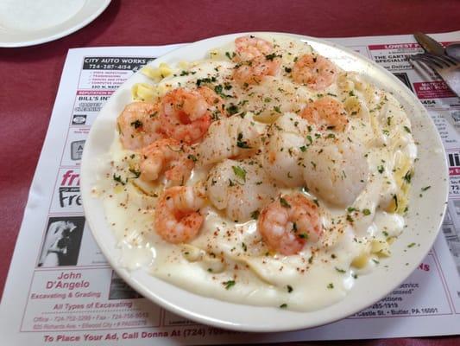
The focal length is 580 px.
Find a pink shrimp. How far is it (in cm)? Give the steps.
Position in the image: (188, 113)
Edges: (162, 129), (217, 96)
Size in pixels = √((217 - 162)² + (129 - 96)²) = 64 px
Actual size ≈ 5.0 cm
Depth = focal length × actual size / size in pixels = 580 × 5.0 / 64 = 45.3 cm
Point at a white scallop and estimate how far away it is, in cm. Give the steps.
Position in the image: (336, 170)
Edges: (314, 142), (356, 196)
Size in pixels = √((356 - 314)² + (196 - 142)²) = 68 px
Actual size ≈ 4.9 cm
Depth = focal length × actual size / size in pixels = 580 × 4.9 / 68 = 41.8 cm
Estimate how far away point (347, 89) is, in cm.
49.0
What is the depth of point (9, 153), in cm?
54.4
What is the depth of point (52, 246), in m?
0.474
